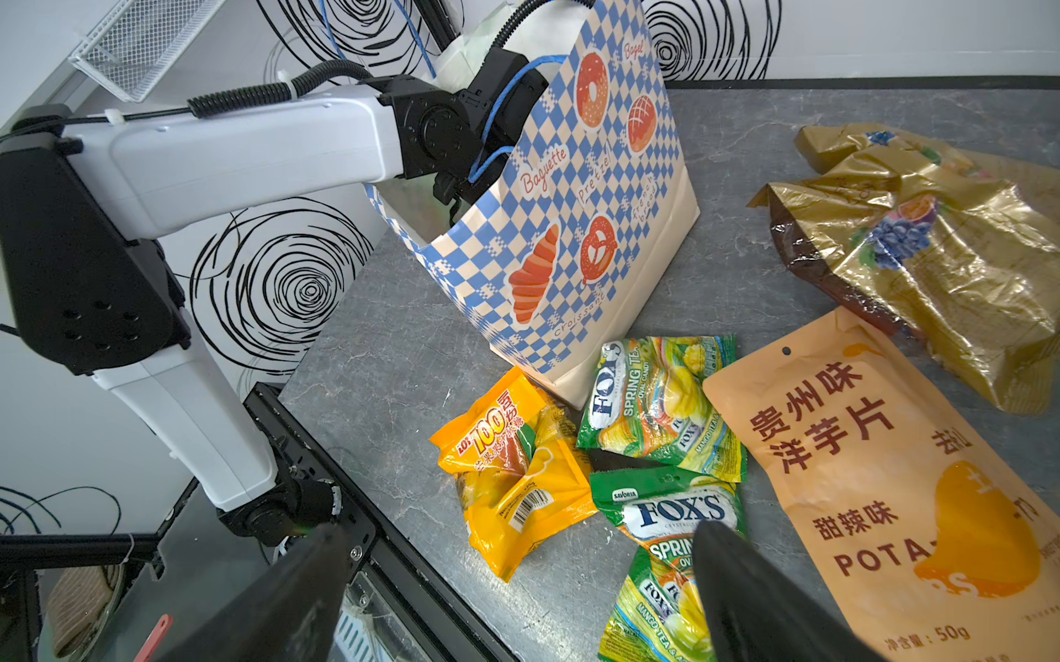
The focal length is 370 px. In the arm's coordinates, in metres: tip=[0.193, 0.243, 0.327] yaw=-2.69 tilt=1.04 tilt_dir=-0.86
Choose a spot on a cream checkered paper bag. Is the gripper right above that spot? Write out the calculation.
Cream checkered paper bag: at (550, 263)
Spot straight below the gripper: (641, 547)
Offset right in the picture ≈ -0.020 m
Offset up in the picture ≈ 0.173 m
Picture right, in the arm's axes = (cos(yaw), sin(yaw)) = (cos(-2.69), sin(-2.69)) = (-0.900, -0.436)
Picture up, in the arm's axes = (-sin(yaw), cos(yaw)) = (0.436, -0.900)
Move = offset right × picture right + offset up × picture up = -0.020 × (-0.900, -0.436) + 0.173 × (0.436, -0.900) = (0.093, -0.147) m
Goal = tip + move = (0.193, 0.243) + (0.093, -0.147) = (0.286, 0.096) m
Length of the move = √(0.093² + (-0.147)²) = 0.174 m
Lined up (within 0.02 m)? 0.174 ≥ 0.02, so no
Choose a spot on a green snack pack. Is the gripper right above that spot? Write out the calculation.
Green snack pack: at (653, 417)
Spot straight below the gripper: (641, 547)
Offset right in the picture ≈ 0.026 m
Offset up in the picture ≈ 0.100 m
Picture right, in the arm's axes = (cos(yaw), sin(yaw)) = (cos(-2.69), sin(-2.69)) = (-0.900, -0.436)
Picture up, in the arm's axes = (-sin(yaw), cos(yaw)) = (0.436, -0.900)
Move = offset right × picture right + offset up × picture up = 0.026 × (-0.900, -0.436) + 0.100 × (0.436, -0.900) = (0.020, -0.101) m
Goal = tip + move = (0.193, 0.243) + (0.020, -0.101) = (0.213, 0.142) m
Length of the move = √(0.020² + (-0.101)²) = 0.103 m
Lined up (within 0.02 m)? 0.103 ≥ 0.02, so no
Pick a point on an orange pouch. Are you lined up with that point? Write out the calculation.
Orange pouch: at (513, 460)
Spot straight below the gripper: (641, 547)
Offset right in the picture ≈ -0.110 m
Offset up in the picture ≈ 0.072 m
Picture right, in the arm's axes = (cos(yaw), sin(yaw)) = (cos(-2.69), sin(-2.69)) = (-0.900, -0.436)
Picture up, in the arm's axes = (-sin(yaw), cos(yaw)) = (0.436, -0.900)
Move = offset right × picture right + offset up × picture up = -0.110 × (-0.900, -0.436) + 0.072 × (0.436, -0.900) = (0.130, -0.017) m
Goal = tip + move = (0.193, 0.243) + (0.130, -0.017) = (0.323, 0.226) m
Length of the move = √(0.130² + (-0.017)²) = 0.131 m
Lined up (within 0.02 m)? 0.131 ≥ 0.02, so no
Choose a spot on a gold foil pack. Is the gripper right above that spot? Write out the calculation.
Gold foil pack: at (914, 230)
Spot straight below the gripper: (641, 547)
Offset right in the picture ≈ 0.257 m
Offset up in the picture ≈ 0.214 m
Picture right, in the arm's axes = (cos(yaw), sin(yaw)) = (cos(-2.69), sin(-2.69)) = (-0.900, -0.436)
Picture up, in the arm's axes = (-sin(yaw), cos(yaw)) = (0.436, -0.900)
Move = offset right × picture right + offset up × picture up = 0.257 × (-0.900, -0.436) + 0.214 × (0.436, -0.900) = (-0.138, -0.305) m
Goal = tip + move = (0.193, 0.243) + (-0.138, -0.305) = (0.055, -0.062) m
Length of the move = √((-0.138)² + (-0.305)²) = 0.335 m
Lined up (within 0.02 m)? 0.335 ≥ 0.02, so no
